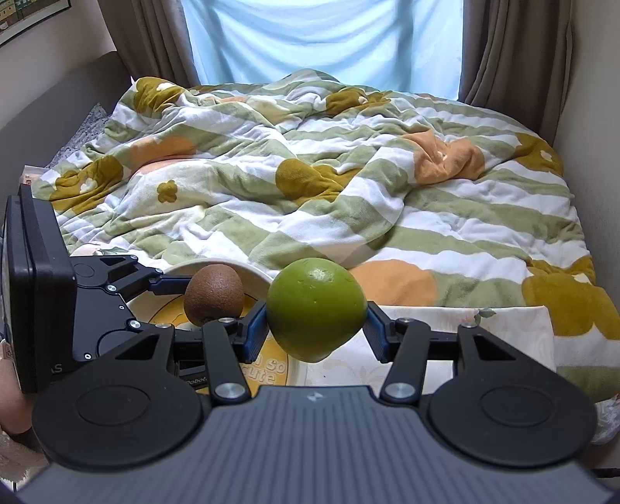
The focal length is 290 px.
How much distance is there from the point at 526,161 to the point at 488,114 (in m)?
0.287

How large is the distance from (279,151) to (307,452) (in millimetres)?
671

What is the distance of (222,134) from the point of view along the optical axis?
0.780 metres

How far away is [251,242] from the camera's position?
0.551 m

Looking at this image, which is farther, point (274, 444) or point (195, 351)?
point (195, 351)

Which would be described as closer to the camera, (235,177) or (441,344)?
(441,344)

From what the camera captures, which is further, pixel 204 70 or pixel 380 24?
pixel 204 70

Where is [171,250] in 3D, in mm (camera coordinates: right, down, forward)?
(-300, 26, 560)

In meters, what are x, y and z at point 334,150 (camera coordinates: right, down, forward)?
(0.054, -0.231, 0.734)

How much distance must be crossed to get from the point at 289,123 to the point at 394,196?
456 millimetres

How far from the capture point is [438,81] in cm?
106.8

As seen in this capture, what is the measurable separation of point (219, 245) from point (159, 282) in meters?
0.333

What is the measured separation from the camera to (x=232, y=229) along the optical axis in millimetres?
580

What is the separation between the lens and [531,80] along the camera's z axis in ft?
2.445

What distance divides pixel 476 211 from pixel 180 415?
648 mm

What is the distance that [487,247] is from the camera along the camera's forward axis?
46.8 centimetres

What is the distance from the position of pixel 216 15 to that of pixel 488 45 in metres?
1.225

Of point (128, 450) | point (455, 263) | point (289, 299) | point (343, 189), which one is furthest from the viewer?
point (343, 189)

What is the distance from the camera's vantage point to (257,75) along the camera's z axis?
1270mm

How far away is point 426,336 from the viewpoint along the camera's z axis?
8.5cm

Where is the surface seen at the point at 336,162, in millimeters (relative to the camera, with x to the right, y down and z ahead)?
(56, -190, 706)

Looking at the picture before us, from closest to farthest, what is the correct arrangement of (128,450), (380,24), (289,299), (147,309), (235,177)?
(128,450)
(289,299)
(147,309)
(235,177)
(380,24)

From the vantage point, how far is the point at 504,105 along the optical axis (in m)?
0.885
